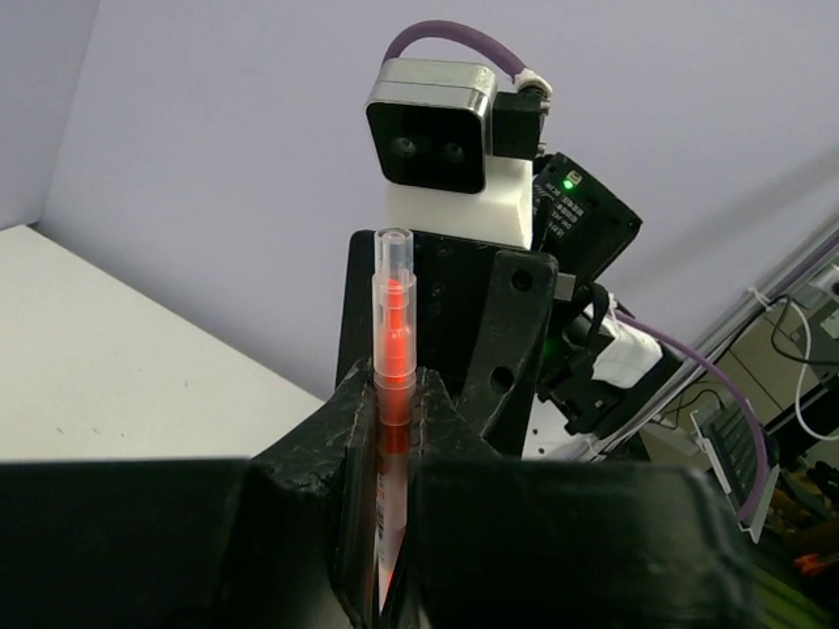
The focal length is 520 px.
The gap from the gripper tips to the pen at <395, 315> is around 40 millimetres.
